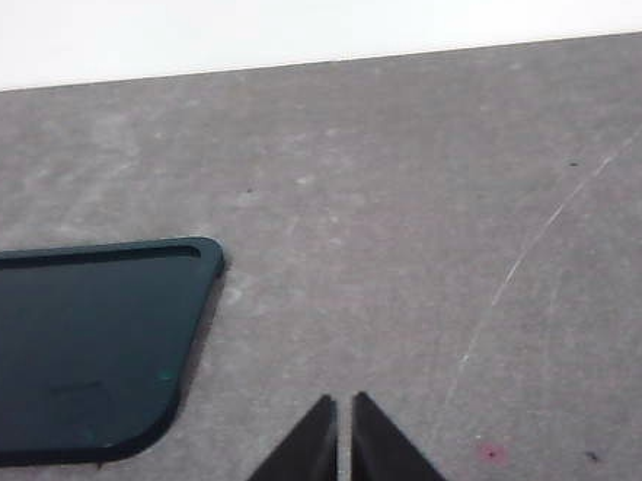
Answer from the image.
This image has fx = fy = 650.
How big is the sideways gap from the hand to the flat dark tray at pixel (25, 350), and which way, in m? Left by 0.160 metres.
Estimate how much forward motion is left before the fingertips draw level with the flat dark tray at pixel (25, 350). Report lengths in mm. Approximately 190 millimetres.
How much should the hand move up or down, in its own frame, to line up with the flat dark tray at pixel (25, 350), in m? Down by 0.092 metres.
